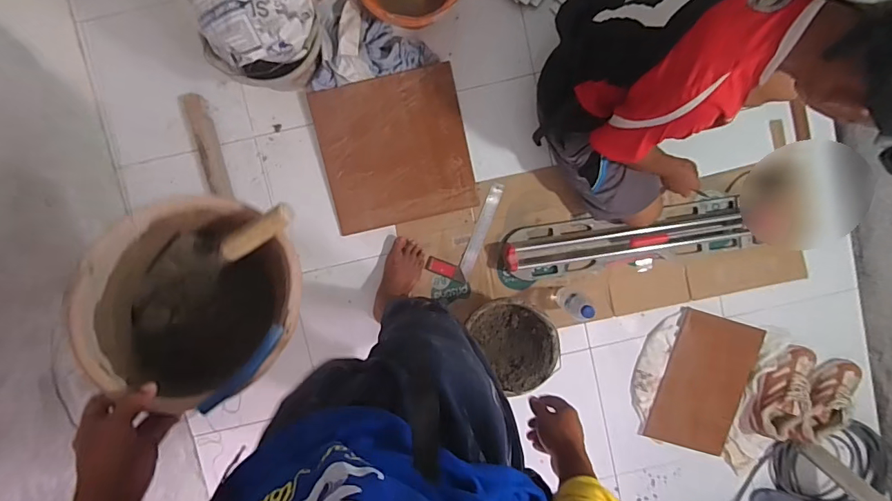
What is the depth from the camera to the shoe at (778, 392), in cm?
129.7
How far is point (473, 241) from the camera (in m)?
1.301
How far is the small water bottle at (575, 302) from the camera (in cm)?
121.1
